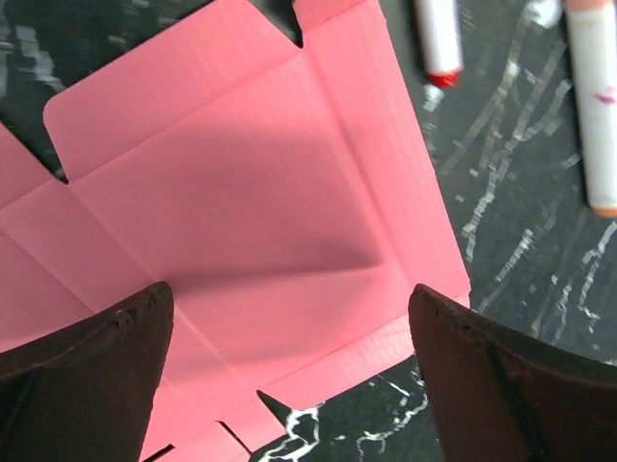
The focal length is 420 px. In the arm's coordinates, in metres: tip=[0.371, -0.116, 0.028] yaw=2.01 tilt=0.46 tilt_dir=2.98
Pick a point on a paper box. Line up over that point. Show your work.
Paper box: pixel (251, 192)
Where the gripper would land: (284, 273)
Error right in the picture ≈ -0.011 m
Error up in the picture ≈ 0.033 m
Picture right, in the arm's axes = (cos(yaw), sin(yaw)) = (cos(2.01), sin(2.01)) = (-0.425, 0.905)
Picture up, in the arm's axes = (-sin(yaw), cos(yaw)) = (-0.905, -0.425)
Move = error right × picture right + error up × picture up = -0.011 × (-0.425, 0.905) + 0.033 × (-0.905, -0.425) = (-0.025, -0.024) m
New position = tip + move = (0.371, -0.116) + (-0.025, -0.024) = (0.346, -0.140) m
Distance to move = √((-0.025)² + (-0.024)²) = 0.035 m
Lined up before moving (within 0.02 m)? 0.035 ≥ 0.02, so no
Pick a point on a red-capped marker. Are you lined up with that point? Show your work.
Red-capped marker: pixel (438, 24)
Where the gripper would land: (284, 273)
Error right in the picture ≈ 0.044 m
Error up in the picture ≈ 0.083 m
Picture right, in the arm's axes = (cos(yaw), sin(yaw)) = (cos(2.01), sin(2.01)) = (-0.425, 0.905)
Picture up, in the arm's axes = (-sin(yaw), cos(yaw)) = (-0.905, -0.425)
Move = error right × picture right + error up × picture up = 0.044 × (-0.425, 0.905) + 0.083 × (-0.905, -0.425) = (-0.094, 0.005) m
New position = tip + move = (0.371, -0.116) + (-0.094, 0.005) = (0.277, -0.111) m
Distance to move = √((-0.094)² + 0.005²) = 0.094 m
Lined up (within 0.02 m)? 0.094 ≥ 0.02, so no
